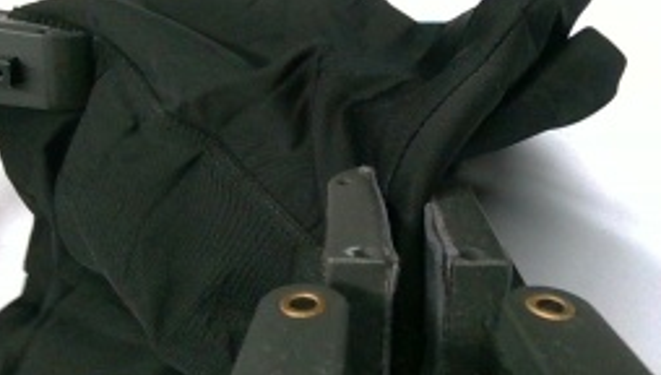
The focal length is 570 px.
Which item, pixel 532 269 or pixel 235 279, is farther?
pixel 532 269

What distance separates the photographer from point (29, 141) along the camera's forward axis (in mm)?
179

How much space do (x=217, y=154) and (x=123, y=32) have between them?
0.058 m

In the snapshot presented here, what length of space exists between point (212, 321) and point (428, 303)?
0.234 feet

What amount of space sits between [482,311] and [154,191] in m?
0.106

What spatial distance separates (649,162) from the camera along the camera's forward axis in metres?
0.161

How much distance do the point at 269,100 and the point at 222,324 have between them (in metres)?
0.059

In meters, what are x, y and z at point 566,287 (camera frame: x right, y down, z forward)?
(0.063, 0.027, 0.152)

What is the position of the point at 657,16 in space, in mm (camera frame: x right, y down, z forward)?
(108, -57, 184)

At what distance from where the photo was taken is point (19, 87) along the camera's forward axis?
166mm

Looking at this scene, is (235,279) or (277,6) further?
(277,6)

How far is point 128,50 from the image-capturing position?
16.8 centimetres

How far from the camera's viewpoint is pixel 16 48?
0.530 ft

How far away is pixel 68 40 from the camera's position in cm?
16.4

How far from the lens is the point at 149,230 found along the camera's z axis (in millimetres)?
155

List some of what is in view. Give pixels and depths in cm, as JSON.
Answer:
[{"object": "cloth", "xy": [214, 160], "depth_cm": 14.4}]

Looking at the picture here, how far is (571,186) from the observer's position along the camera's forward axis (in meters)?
0.165

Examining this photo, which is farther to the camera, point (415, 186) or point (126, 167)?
point (126, 167)
